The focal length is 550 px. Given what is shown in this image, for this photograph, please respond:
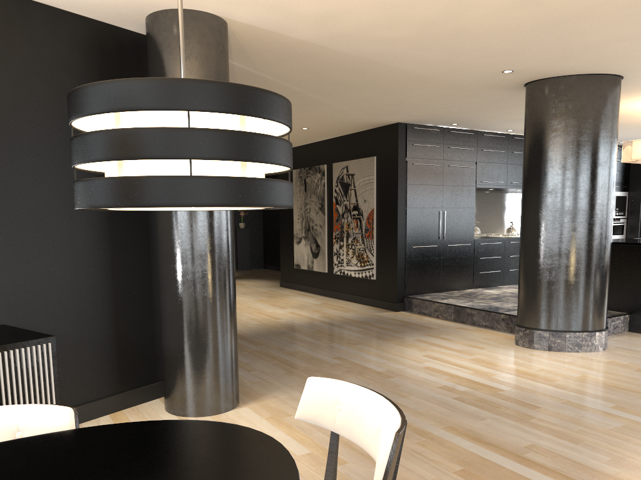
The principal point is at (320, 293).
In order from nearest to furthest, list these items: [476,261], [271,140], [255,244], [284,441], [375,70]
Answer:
[271,140] → [284,441] → [375,70] → [476,261] → [255,244]

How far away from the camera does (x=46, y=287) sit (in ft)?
11.7

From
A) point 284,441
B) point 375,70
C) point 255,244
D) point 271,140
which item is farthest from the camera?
point 255,244

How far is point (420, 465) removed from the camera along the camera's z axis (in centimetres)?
312

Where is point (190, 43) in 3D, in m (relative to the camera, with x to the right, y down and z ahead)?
(-0.84, -1.62, 3.58)

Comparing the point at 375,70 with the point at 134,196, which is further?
the point at 375,70

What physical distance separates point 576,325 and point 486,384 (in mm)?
1637

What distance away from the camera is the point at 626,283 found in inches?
260

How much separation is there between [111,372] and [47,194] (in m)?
1.32

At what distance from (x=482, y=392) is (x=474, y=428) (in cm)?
79

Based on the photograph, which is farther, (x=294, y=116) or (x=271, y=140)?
(x=294, y=116)

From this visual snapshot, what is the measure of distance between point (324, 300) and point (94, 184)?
26.9 feet

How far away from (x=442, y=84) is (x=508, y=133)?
12.7 ft

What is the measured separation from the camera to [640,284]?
6.47m

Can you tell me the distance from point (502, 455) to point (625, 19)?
3093 mm

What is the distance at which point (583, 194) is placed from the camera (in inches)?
215

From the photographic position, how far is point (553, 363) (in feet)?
17.2

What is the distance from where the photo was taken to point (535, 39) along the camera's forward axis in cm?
425

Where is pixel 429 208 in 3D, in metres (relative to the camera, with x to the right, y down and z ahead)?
(1.63, -1.27, 8.29)

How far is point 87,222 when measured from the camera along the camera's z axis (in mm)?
3771

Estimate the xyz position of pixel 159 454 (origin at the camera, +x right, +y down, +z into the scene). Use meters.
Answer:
(-0.43, 0.43, 1.47)

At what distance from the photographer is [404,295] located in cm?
826

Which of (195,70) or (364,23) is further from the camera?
(364,23)
